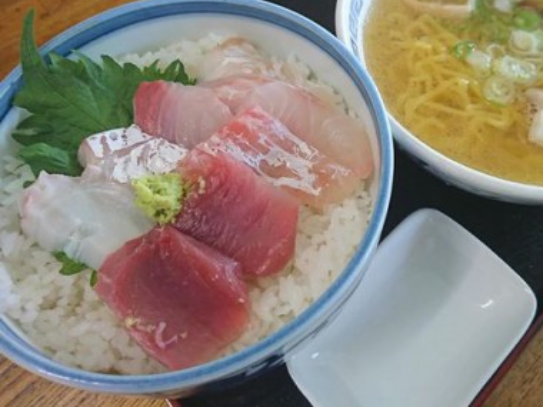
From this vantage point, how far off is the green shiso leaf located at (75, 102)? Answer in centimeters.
approximately 39.2 centimeters

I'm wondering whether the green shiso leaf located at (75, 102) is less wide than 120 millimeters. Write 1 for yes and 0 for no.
1

